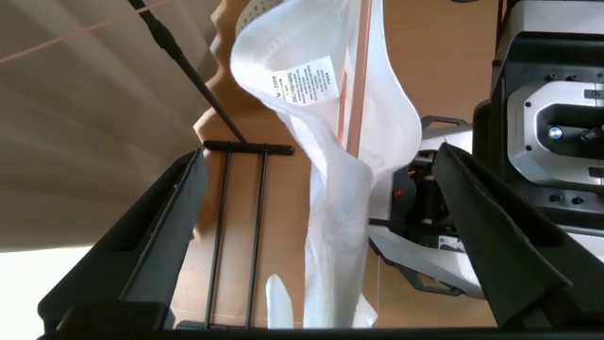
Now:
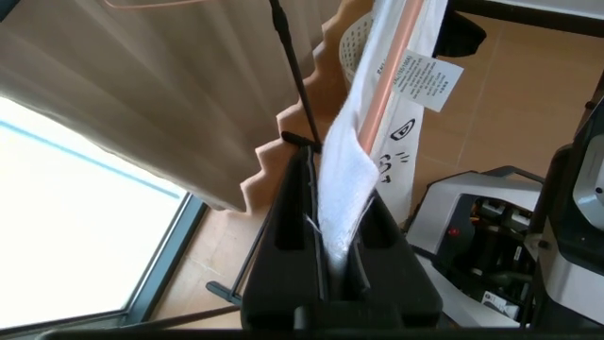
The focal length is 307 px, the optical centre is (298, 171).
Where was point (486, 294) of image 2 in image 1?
[440, 238]
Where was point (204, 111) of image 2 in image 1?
[107, 154]
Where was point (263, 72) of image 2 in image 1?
[162, 86]
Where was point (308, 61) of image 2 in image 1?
[207, 61]
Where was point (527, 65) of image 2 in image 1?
[414, 15]
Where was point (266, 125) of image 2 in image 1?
[184, 140]
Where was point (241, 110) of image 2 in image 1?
[150, 136]
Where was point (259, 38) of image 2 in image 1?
[143, 52]
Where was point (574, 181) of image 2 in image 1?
[505, 143]
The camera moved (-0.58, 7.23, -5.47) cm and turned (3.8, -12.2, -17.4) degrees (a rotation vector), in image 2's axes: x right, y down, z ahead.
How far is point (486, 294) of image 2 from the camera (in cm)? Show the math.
In image 1: (440, 238)
Lens distortion: small
Corrected for the turn = (440, 238) rotated by (-3.8, 12.2, 17.4) degrees = (497, 326)
Disparity in y = 326 − 294 = 32 px
Pixels from centre = 326 − 171 = 155 px
Depth = (focal length × move down − pixels from centre × move ahead) / disparity = (307 × 7.23 − 155 × (-5.47)) / 32 = (2219.61 − (-847.85)) / 32 = 3067.46 / 32 = 95.9 cm
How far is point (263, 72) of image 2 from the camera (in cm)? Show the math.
In image 1: (162, 86)
Lens distortion: small
Corrected for the turn = (162, 86) rotated by (-3.8, 12.2, 17.4) degrees = (261, 87)
Disparity in y = 87 − 72 = 15 px
Pixels from centre = 87 − 171 = -84 px
Depth = (focal length × move down − pixels from centre × move ahead) / disparity = (307 × 7.23 − (-84) × (-5.47)) / 15 = (2219.61 − 459.48) / 15 = 1760.13 / 15 = 117.3 cm
